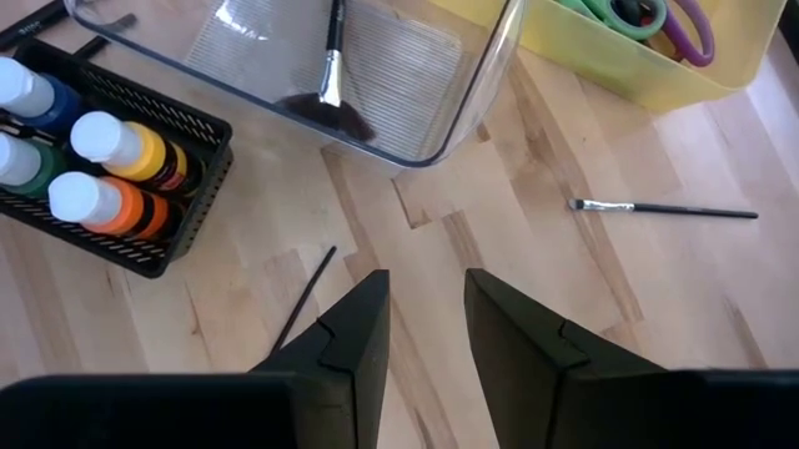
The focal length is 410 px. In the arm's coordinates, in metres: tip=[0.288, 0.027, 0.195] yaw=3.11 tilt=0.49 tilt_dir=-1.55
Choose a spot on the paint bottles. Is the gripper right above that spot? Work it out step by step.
Paint bottles: at (85, 197)
Where the gripper would land: (419, 281)
Error right in the image: about -0.179 m
Error up in the image: about 0.044 m
Image right, in the arm's axes = (cos(yaw), sin(yaw)) = (cos(3.11), sin(3.11)) = (-1.000, 0.032)
Image up, in the arm's axes = (-sin(yaw), cos(yaw)) = (-0.032, -1.000)
Move = error right * image right + error up * image up = -0.179 * (-1.000, 0.032) + 0.044 * (-0.032, -1.000) = (0.178, -0.050) m
Goal = tip + move = (0.288, 0.027) + (0.178, -0.050) = (0.466, -0.023) m
Length of the move = sqrt(0.178^2 + (-0.050)^2) = 0.185 m
Lined up (within 0.02 m)? 0.185 >= 0.02, so no
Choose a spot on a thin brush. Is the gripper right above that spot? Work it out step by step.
Thin brush: at (303, 296)
Where the gripper would land: (419, 281)
Error right in the image: about -0.088 m
Error up in the image: about -0.012 m
Image right, in the arm's axes = (cos(yaw), sin(yaw)) = (cos(3.11), sin(3.11)) = (-1.000, 0.032)
Image up, in the arm's axes = (-sin(yaw), cos(yaw)) = (-0.032, -1.000)
Move = error right * image right + error up * image up = -0.088 * (-1.000, 0.032) + (-0.012) * (-0.032, -1.000) = (0.088, 0.009) m
Goal = tip + move = (0.288, 0.027) + (0.088, 0.009) = (0.376, 0.036) m
Length of the move = sqrt(0.088^2 + 0.009^2) = 0.088 m
Lined up (within 0.02 m)? 0.088 >= 0.02, so no
